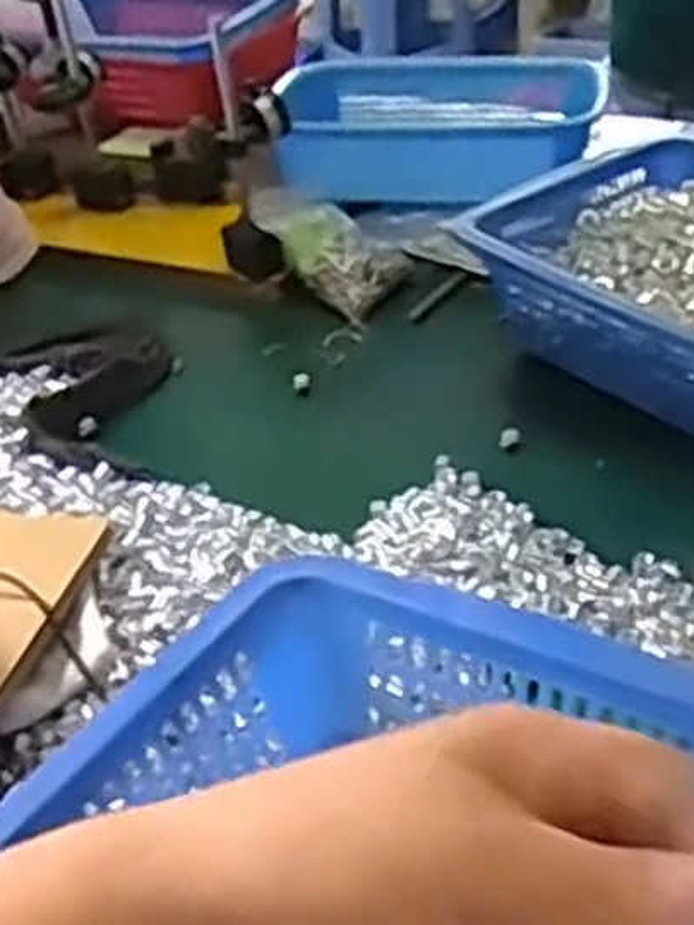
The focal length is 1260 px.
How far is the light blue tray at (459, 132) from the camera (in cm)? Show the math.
Endpoints: (271, 132), (591, 132)
Physical size ≈ 26.7 cm
Size in the image = 591 - 271 = 320 px
Depth = focal length · physical size / size in the image = 1260 · 26.7 / 320 = 105.1 cm
